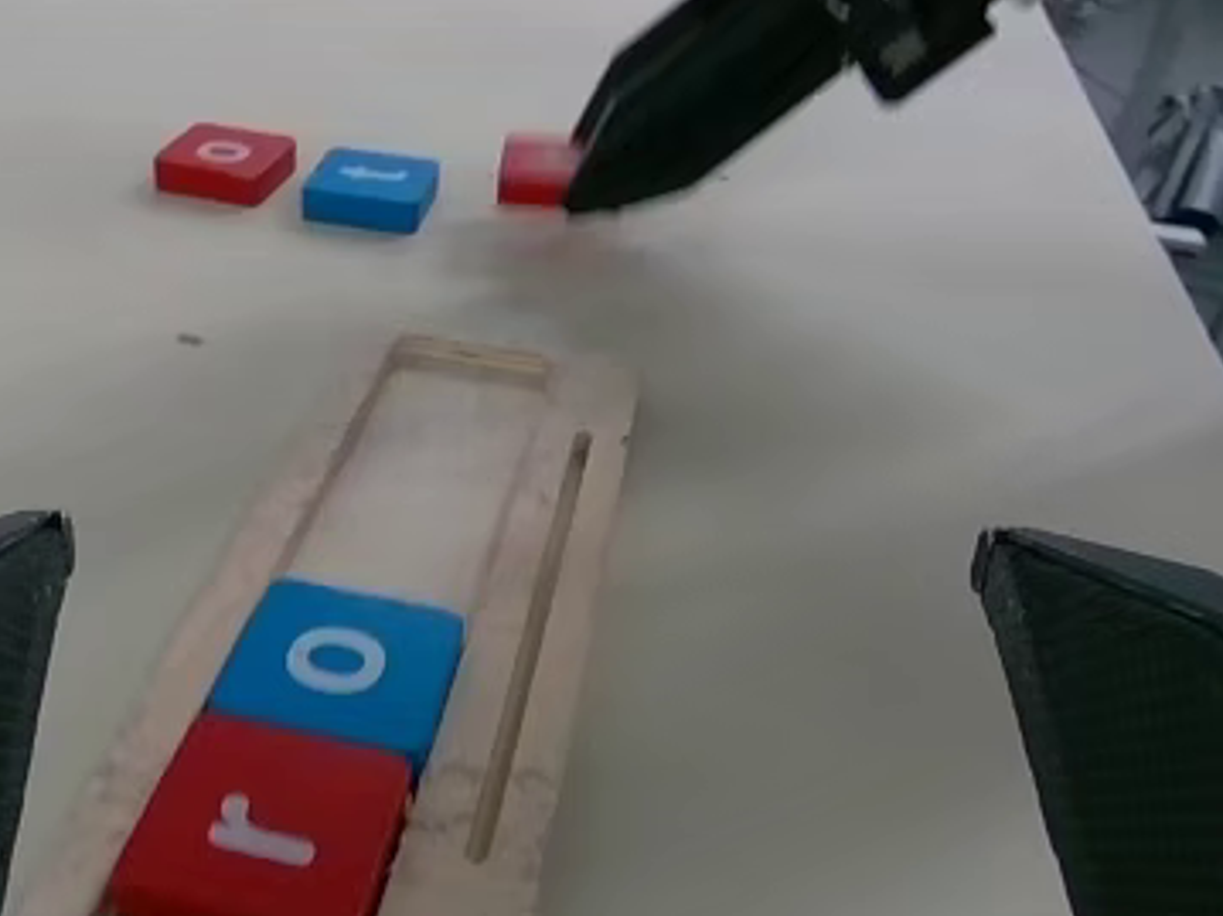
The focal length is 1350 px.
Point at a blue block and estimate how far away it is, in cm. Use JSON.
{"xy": [352, 665], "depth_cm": 20.2}
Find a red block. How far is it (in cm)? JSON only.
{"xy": [264, 842], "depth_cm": 17.3}
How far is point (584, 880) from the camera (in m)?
0.189
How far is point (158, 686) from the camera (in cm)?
20.1
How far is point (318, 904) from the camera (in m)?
0.166
